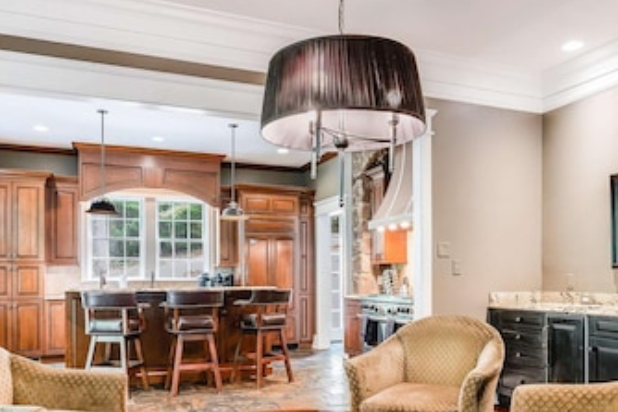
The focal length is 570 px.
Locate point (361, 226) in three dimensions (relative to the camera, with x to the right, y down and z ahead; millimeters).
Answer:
(684, 288, 7265)

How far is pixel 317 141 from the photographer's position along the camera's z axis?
227cm

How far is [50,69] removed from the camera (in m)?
3.70

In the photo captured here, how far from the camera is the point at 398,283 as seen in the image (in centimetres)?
674

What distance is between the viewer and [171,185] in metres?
8.15

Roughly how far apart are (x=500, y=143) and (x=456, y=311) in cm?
151

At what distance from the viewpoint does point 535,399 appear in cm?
203

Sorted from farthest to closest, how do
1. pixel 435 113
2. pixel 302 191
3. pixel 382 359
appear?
pixel 302 191 > pixel 435 113 > pixel 382 359

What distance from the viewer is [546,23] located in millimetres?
4108

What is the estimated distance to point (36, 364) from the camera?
272 cm

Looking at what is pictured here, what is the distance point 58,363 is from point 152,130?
3.44 metres

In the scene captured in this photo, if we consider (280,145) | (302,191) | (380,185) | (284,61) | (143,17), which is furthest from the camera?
(302,191)

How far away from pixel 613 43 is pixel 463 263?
199cm

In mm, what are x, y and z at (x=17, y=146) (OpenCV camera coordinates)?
(-3981, -765, 8035)

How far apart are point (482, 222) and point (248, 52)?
91.4 inches

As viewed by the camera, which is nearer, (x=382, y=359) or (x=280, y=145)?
(x=280, y=145)

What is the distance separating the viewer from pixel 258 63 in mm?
4225

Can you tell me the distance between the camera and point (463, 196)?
4.75m

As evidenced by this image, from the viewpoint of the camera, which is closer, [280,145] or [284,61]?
[284,61]

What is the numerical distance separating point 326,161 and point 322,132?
5890 millimetres

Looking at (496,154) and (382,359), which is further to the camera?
(496,154)

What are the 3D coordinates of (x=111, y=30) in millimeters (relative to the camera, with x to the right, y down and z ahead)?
(-1264, -1106, 3866)

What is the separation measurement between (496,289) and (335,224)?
164 inches
